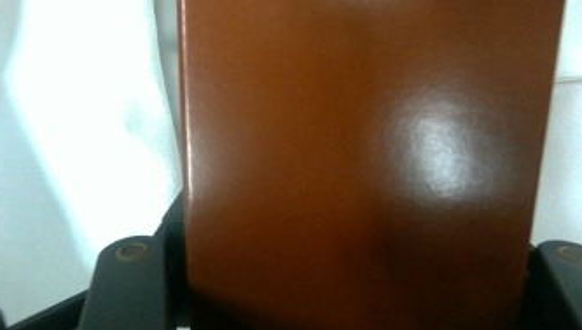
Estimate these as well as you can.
Q1. Compute the depth of the surface at column 131, row 187 in camera coordinates.
A1. It's about 12.1 centimeters away.

Q2. For this image, determine the depth of the surface at column 121, row 56.
A2. Around 11.5 centimeters.

Q3. Compute the depth of the surface at column 83, row 98 in camera coordinates.
A3. Roughly 11.5 centimeters.

Q4. How far does the surface at column 25, row 9 lie from the point of view of this shot?
A4. The depth is 10.6 centimeters.

